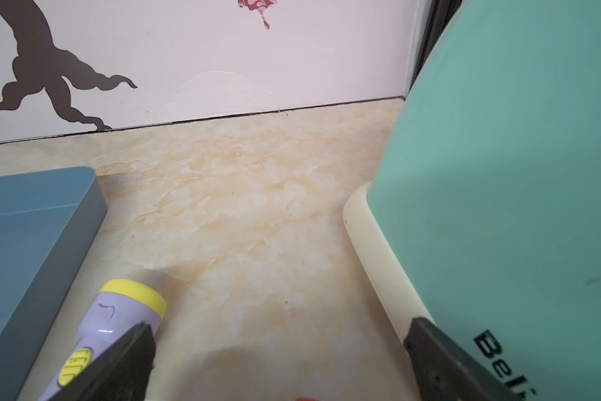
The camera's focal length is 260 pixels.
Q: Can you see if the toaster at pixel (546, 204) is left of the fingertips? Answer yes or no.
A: No.
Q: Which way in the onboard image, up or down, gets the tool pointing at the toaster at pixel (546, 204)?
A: Up.
